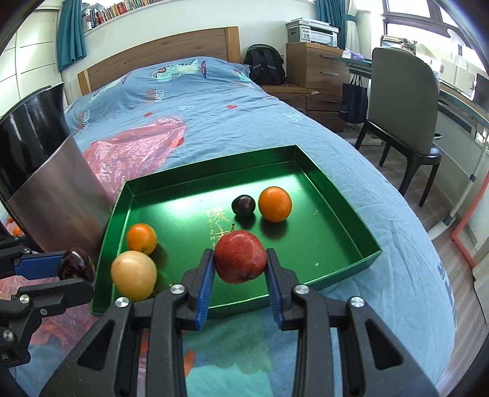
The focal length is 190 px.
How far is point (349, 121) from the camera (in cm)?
121.7
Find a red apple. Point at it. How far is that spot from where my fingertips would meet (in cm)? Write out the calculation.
Where the fingertips would meet: pixel (240, 256), depth ≈ 12.9 cm
Red apple: pixel (240, 255), depth ≈ 10.2 cm
Ahead = object depth - fingertip depth = 10.2 - 12.9 = -2.7 cm
Right of the fingertips ≈ 0.0 cm
Down from the fingertips ≈ -0.8 cm
Straight-line distance = sqrt(ahead^2 + right^2 + down^2) = sqrt((-2.7)^2 + 0.0^2 + (-0.8)^2) = 2.8 cm
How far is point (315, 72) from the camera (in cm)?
115.6
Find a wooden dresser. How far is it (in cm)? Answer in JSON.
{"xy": [316, 78], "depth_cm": 118.8}
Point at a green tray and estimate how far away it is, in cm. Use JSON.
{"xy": [323, 240], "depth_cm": 19.7}
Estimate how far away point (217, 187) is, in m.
0.28
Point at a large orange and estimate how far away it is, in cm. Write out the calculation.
Location: (274, 200)
Edges: (275, 186), (275, 222)
Apparent size = 222 - 186 = 36 px
True size ≈ 4.0 cm
Distance = focal length * true size / apparent size = 190 * 4.0 / 36 = 21.1 cm
